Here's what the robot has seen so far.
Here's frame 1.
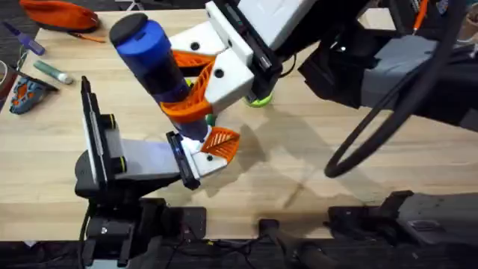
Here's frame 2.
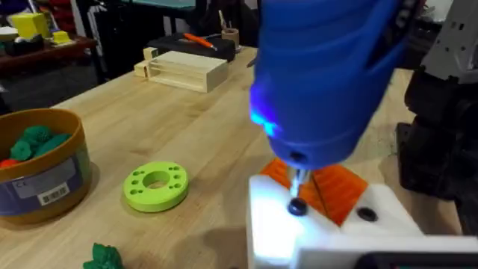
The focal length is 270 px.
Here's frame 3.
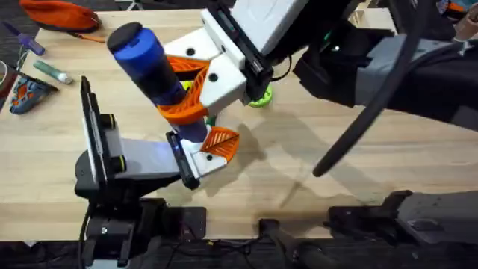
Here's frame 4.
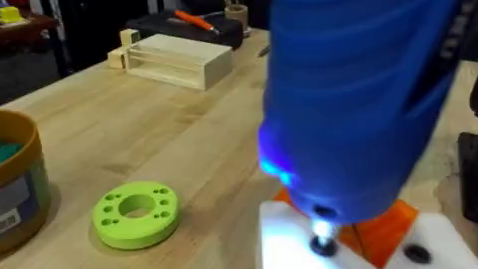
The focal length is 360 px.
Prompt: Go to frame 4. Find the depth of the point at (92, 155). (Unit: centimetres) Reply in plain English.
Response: The range from the camera to the point at (92, 155) is 49.5 cm.

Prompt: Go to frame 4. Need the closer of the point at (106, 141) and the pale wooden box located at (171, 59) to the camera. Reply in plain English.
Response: Of the point at (106, 141) and the pale wooden box located at (171, 59), the one in front from the camera's view is the point at (106, 141).

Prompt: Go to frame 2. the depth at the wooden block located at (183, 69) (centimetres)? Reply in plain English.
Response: Along the camera's viewing axis, the wooden block located at (183, 69) is 69.7 cm out.

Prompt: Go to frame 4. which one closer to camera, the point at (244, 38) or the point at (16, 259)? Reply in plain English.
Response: In the comparison between the point at (244, 38) and the point at (16, 259), the closer to the camera is the point at (16, 259).

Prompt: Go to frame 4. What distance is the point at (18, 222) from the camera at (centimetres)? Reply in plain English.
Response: The point at (18, 222) has a depth from the camera of 34.1 cm.

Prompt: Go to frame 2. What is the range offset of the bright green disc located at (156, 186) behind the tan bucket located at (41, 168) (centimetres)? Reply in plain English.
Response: From the camera, the bright green disc located at (156, 186) is more distant than the tan bucket located at (41, 168) by 9.5 cm.

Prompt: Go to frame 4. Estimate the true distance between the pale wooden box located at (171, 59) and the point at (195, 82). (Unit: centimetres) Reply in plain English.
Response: Going straight from the pale wooden box located at (171, 59) to the point at (195, 82) covers 7.0 cm.

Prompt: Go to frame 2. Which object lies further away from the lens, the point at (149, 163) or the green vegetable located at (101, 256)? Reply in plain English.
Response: Between the point at (149, 163) and the green vegetable located at (101, 256), the greater distance from the camera belongs to the point at (149, 163).

